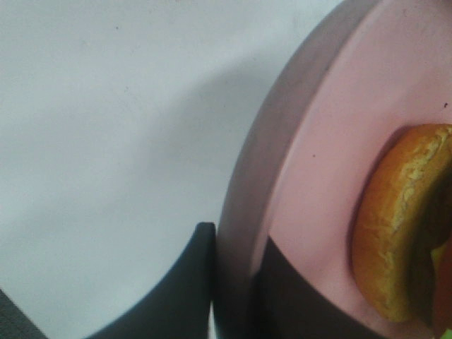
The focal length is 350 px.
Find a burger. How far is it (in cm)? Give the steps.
Location: (395, 234)
Edges: (383, 317), (424, 124)
Span in the image = sqrt((424 - 383)^2 + (317 - 124)^2) = 197 px
Physical span: about 8.2 cm
Depth = focal length * physical span / span in the image = 350 * 8.2 / 197 = 14.6 cm
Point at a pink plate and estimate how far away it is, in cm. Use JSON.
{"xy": [318, 141], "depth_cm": 12.7}
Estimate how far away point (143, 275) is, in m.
0.282
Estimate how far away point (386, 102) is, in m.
0.138
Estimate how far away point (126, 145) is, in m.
0.252
